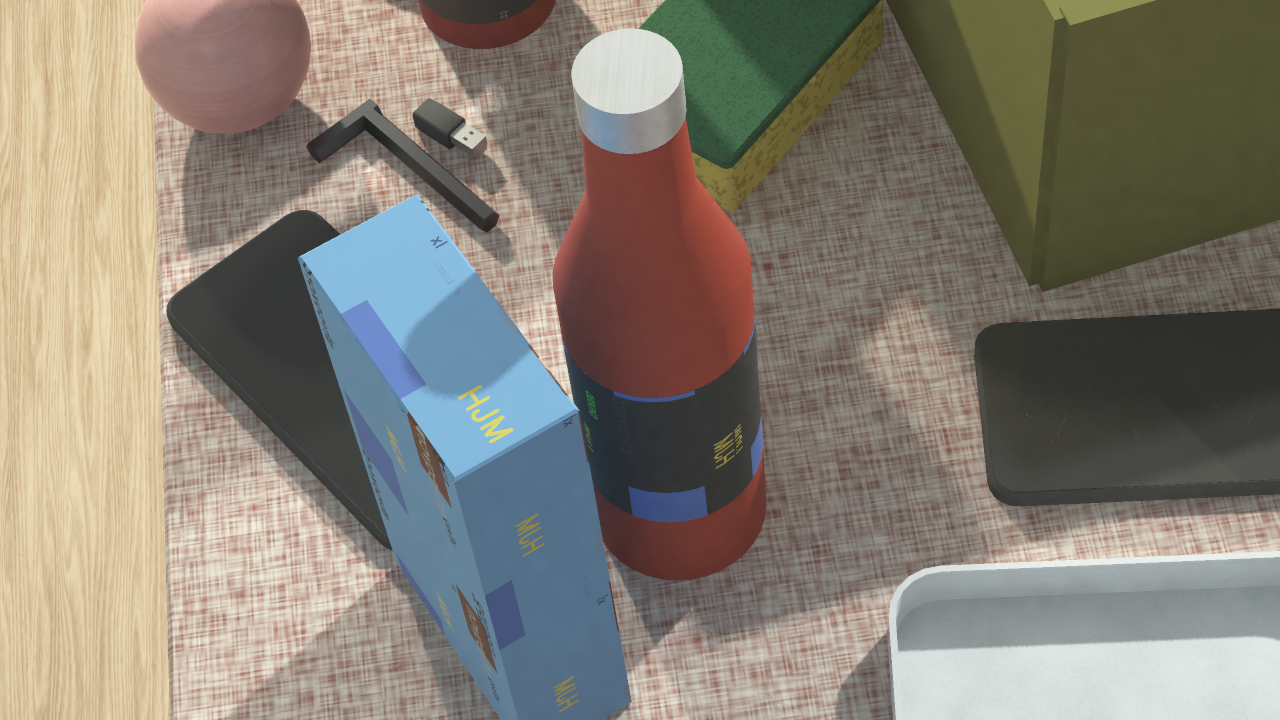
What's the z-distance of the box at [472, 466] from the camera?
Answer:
65.6cm
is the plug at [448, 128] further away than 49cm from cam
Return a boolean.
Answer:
true
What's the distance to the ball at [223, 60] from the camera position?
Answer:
91.2cm
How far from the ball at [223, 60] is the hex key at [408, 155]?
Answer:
7.9cm
